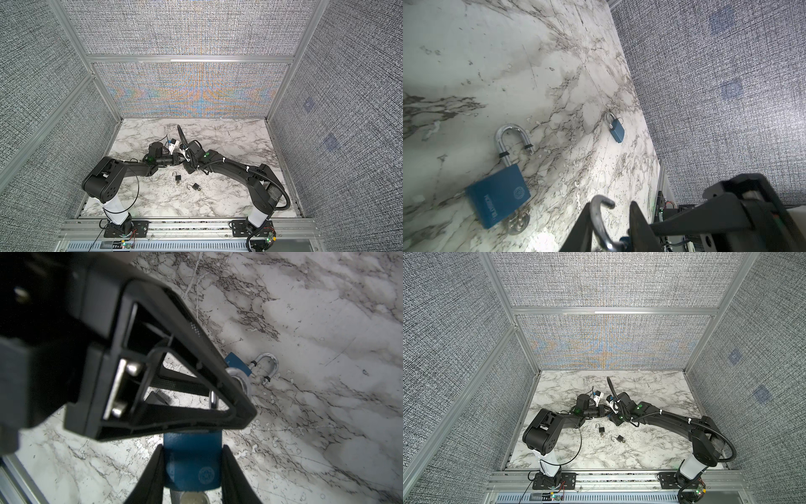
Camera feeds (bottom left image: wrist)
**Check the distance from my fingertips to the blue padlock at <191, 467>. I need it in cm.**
1.2

